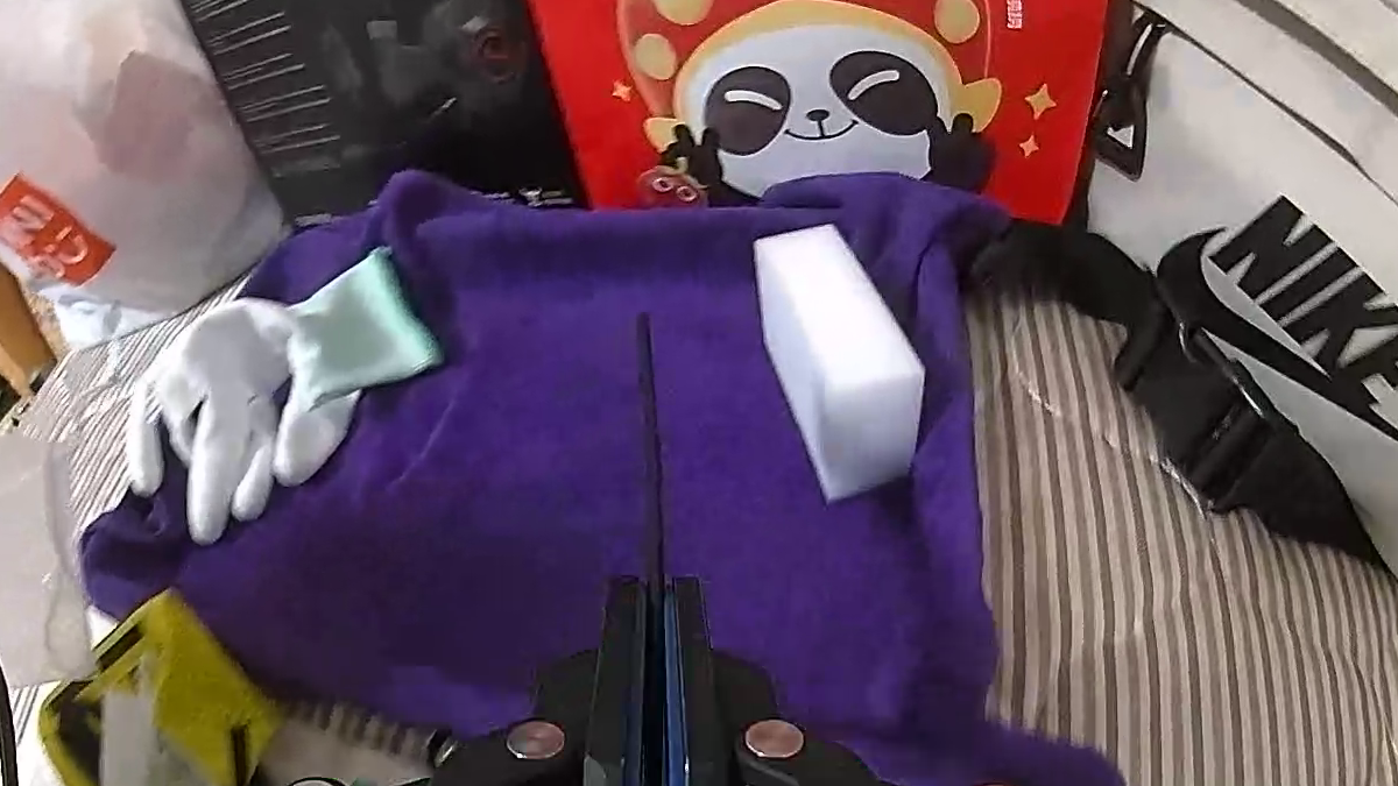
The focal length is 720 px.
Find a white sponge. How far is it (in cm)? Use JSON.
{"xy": [842, 355], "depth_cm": 20.0}
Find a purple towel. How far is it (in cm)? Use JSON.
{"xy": [453, 550], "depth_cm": 24.6}
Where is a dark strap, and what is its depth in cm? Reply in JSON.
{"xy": [1223, 434], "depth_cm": 19.0}
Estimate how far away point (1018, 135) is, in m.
0.245
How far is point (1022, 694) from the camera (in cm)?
18.2
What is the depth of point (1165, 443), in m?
0.219
